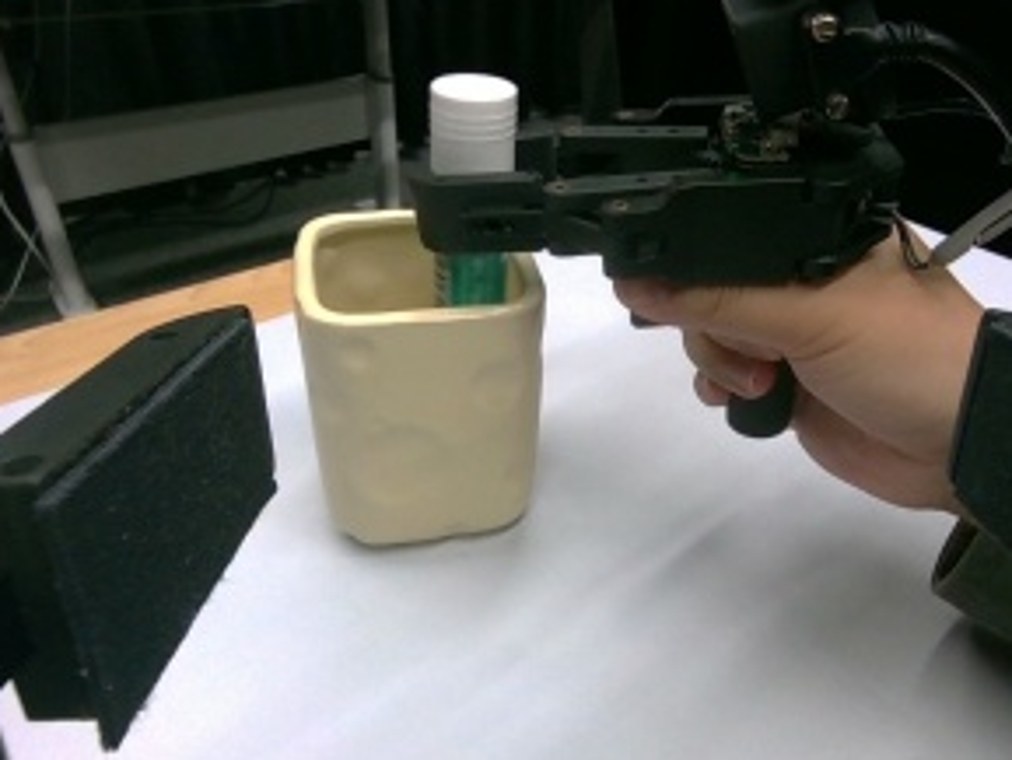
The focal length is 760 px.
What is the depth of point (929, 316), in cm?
22.4
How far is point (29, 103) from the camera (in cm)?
166.1
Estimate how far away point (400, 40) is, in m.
2.29
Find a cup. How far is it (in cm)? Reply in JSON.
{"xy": [418, 369], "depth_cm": 24.9}
